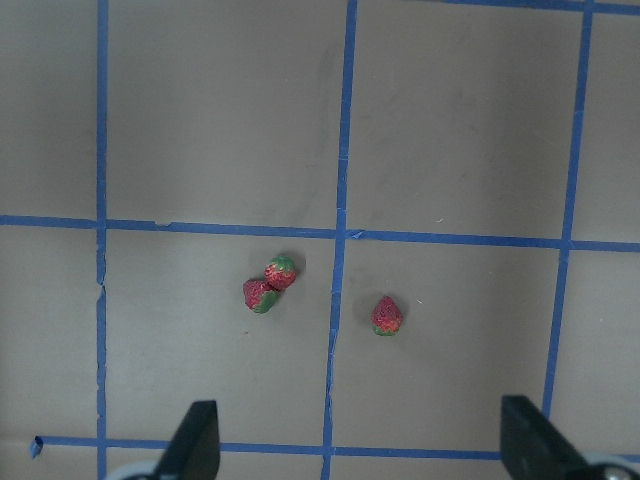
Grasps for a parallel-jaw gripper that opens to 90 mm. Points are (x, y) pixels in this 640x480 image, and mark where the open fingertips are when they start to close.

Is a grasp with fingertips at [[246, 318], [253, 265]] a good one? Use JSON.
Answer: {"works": true}

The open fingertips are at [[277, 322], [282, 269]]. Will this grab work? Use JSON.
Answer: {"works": false, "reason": "finger_hits_object"}

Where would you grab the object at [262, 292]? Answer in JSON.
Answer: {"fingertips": [[254, 263], [289, 301]]}

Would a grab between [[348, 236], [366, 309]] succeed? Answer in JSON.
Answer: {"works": false, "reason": "finger_hits_object"}

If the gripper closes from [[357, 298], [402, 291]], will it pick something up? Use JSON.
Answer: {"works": false, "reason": "slips"}

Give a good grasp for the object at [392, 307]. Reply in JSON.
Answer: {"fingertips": [[361, 328], [406, 302]]}

